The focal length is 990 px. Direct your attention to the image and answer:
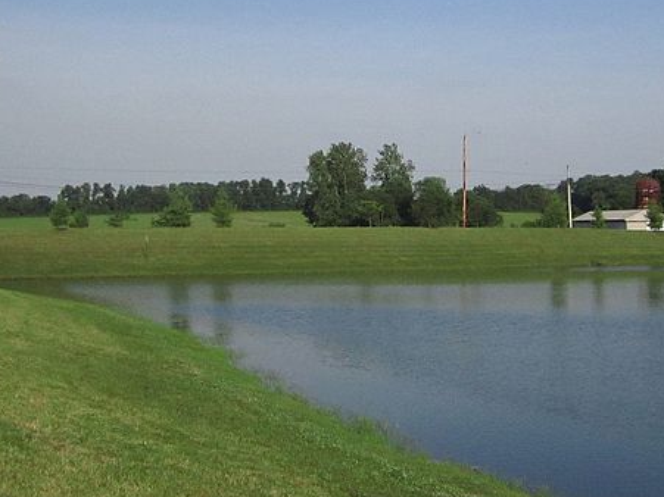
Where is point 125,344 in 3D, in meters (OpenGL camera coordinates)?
(-5.64, -2.62, -28.07)

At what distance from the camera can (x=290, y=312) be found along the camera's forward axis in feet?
153

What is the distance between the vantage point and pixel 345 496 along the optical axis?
42.6ft

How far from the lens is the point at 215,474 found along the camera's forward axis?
13.1 metres

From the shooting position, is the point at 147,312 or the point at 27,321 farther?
the point at 147,312

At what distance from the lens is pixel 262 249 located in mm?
79903

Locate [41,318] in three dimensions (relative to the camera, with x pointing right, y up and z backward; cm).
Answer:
(-858, -204, -3046)

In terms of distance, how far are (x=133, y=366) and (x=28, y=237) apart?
58303 mm

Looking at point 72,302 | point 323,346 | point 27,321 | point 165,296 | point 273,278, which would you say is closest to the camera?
point 27,321

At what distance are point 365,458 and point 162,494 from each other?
5081mm

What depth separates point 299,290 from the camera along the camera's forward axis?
59.9 meters

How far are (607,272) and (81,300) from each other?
139 ft

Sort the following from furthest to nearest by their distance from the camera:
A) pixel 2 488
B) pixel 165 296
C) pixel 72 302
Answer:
pixel 165 296, pixel 72 302, pixel 2 488

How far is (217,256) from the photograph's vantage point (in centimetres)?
7758

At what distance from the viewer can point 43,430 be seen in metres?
14.4

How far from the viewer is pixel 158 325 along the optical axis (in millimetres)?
37076

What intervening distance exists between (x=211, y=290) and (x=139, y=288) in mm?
4564

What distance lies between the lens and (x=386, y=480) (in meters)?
14.2

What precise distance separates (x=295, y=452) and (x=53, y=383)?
5.92 m

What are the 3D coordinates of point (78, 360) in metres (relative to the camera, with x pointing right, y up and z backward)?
(-5.71, -2.53, -23.23)

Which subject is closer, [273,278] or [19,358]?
[19,358]

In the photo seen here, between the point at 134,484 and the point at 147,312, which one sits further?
the point at 147,312

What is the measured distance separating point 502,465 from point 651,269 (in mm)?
64421
